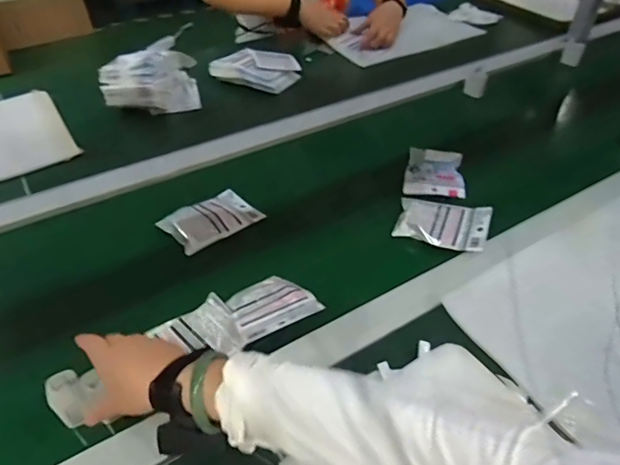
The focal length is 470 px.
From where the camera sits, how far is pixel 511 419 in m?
0.487

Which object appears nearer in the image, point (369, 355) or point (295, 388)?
point (295, 388)

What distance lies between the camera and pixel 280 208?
73.5 centimetres

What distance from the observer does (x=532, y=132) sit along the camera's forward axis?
1282 millimetres

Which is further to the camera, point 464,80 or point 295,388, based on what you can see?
point 464,80

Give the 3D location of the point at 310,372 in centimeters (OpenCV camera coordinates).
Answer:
(0.0, 11.3, 38.1)

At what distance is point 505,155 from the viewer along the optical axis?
1.428m

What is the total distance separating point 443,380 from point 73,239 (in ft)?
2.044

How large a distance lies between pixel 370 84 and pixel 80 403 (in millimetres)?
1063

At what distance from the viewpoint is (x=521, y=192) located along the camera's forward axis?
1.487m

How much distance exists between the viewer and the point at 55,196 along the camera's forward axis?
0.802 m

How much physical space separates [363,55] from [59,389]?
0.988 metres

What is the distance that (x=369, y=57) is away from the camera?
1.153 meters

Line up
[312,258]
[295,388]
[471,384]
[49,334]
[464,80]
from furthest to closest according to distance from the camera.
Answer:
[464,80], [49,334], [312,258], [471,384], [295,388]

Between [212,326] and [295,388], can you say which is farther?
[212,326]

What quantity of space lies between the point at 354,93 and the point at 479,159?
1.707 feet

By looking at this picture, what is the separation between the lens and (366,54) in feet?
3.824

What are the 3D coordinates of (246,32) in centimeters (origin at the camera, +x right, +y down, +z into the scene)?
(-18.1, -57.7, 137.1)

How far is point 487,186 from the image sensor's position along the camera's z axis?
1.587 m

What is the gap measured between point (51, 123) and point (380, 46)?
741 millimetres

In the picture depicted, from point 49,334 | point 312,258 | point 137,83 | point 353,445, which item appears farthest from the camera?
point 137,83

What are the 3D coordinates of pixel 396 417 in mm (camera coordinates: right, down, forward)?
(61, 128, 325)

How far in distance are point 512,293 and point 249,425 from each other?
45.2 cm
